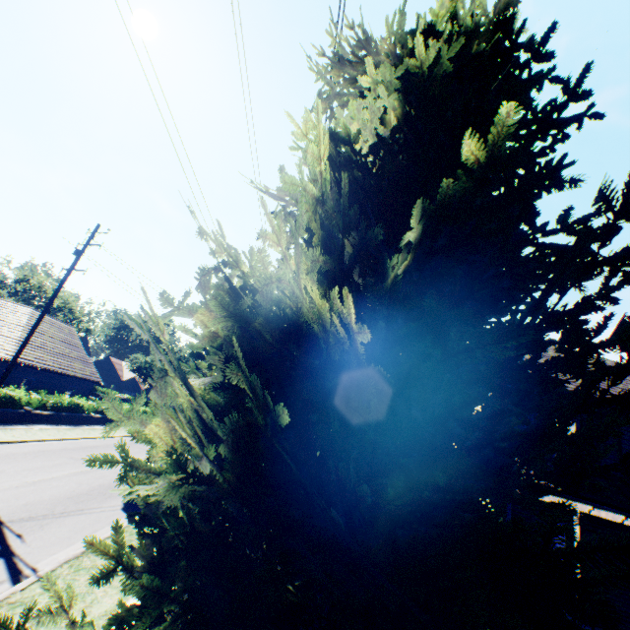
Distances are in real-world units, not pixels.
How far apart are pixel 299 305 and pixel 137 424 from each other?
1.02 metres

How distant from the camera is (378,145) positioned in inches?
94.6

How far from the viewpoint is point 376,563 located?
5.04 feet

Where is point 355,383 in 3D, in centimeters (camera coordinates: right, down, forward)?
(15, 25, 115)

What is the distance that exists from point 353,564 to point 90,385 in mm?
36656

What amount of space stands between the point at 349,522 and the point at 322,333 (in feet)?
2.80

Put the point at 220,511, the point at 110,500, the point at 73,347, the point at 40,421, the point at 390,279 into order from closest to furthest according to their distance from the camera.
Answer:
the point at 220,511 → the point at 390,279 → the point at 110,500 → the point at 40,421 → the point at 73,347

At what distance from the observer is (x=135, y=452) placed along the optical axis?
2184 centimetres

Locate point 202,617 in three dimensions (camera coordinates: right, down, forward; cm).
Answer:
(-51, 137, 142)

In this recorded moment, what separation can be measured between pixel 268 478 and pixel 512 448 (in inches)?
48.5

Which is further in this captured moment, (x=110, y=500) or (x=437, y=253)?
(x=110, y=500)

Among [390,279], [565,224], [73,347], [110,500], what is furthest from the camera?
[73,347]

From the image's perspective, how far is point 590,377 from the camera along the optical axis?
1.31 metres

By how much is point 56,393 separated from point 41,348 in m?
4.12

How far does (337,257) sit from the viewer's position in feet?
5.66

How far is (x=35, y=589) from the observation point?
21.0ft

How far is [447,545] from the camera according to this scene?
4.12ft

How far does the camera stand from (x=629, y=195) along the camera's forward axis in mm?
1409

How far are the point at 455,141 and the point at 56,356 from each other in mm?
33885

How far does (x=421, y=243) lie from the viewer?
1.62 metres

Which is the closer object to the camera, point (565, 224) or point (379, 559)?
point (379, 559)

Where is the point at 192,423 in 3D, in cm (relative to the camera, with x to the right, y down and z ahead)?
(-61, 54, 157)

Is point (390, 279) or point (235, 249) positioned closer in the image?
point (390, 279)
